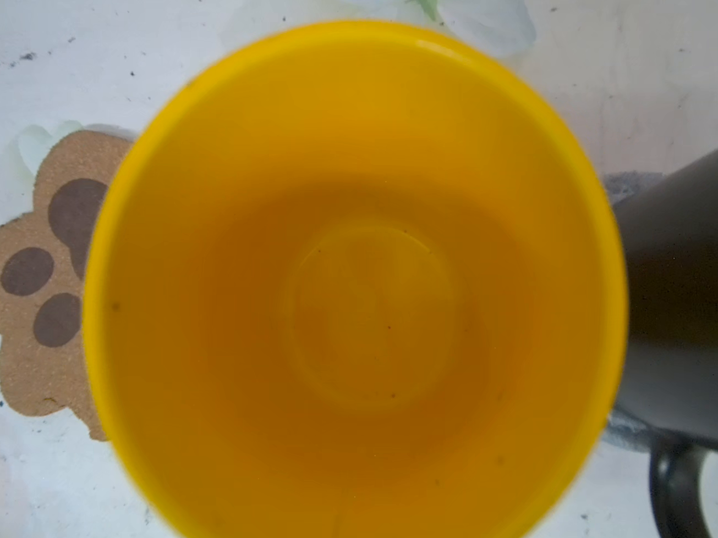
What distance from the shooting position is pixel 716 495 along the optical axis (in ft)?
0.457

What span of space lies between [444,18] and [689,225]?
0.452 ft

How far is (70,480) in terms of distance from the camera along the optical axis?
0.159m

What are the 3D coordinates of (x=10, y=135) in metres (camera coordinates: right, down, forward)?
(-0.166, -0.060, 0.183)

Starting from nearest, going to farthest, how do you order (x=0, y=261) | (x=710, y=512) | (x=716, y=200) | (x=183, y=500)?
1. (x=183, y=500)
2. (x=716, y=200)
3. (x=710, y=512)
4. (x=0, y=261)

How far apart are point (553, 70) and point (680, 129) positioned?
0.058 m

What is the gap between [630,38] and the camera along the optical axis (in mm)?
165

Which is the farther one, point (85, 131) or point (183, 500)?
point (85, 131)

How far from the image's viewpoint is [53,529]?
0.515 feet

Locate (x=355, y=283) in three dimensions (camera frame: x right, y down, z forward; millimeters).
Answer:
(-2, 6, 141)

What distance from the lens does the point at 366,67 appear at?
0.210 feet

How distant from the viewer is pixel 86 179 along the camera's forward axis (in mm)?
171

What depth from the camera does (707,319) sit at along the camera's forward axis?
2.85 inches

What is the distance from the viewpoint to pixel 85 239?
0.546 ft

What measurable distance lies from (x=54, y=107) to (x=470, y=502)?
0.762ft

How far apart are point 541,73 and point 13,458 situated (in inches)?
11.17

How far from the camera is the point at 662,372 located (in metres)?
0.089

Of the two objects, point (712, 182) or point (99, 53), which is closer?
point (712, 182)

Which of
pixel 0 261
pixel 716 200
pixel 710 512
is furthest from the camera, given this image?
pixel 0 261

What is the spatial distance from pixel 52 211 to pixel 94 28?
8.7cm

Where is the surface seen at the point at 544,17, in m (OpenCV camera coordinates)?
(0.082, -0.104, 0.170)

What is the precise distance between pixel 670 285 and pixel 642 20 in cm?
14.4

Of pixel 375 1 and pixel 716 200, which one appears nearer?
pixel 716 200
